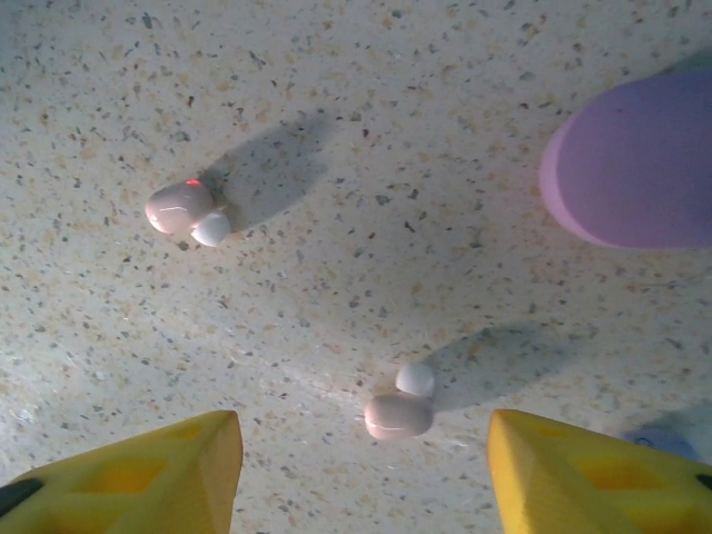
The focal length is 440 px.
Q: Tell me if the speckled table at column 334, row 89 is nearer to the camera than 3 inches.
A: no
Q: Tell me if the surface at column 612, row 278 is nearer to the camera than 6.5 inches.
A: yes
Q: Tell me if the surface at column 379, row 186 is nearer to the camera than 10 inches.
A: yes
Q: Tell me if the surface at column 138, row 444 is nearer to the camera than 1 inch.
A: no
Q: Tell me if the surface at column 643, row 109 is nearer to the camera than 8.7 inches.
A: yes
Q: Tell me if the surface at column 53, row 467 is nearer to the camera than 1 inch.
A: no
